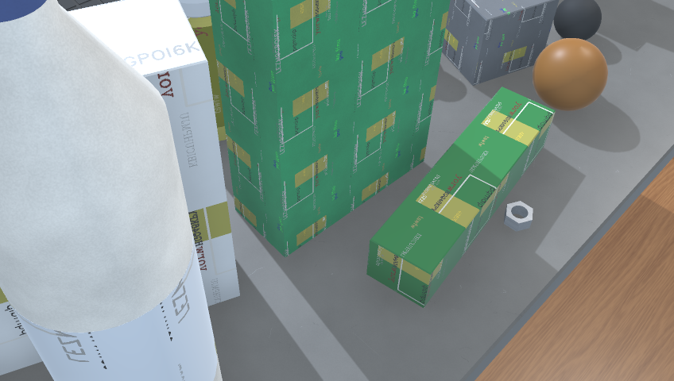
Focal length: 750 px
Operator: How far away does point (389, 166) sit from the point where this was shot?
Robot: 56.5 cm
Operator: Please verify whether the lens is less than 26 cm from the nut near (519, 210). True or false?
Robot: false
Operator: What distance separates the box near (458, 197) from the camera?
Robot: 52.3 cm
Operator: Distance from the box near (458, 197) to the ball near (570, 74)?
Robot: 16.2 cm
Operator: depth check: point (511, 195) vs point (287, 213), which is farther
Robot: point (511, 195)
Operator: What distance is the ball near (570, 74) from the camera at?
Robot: 60.1 cm
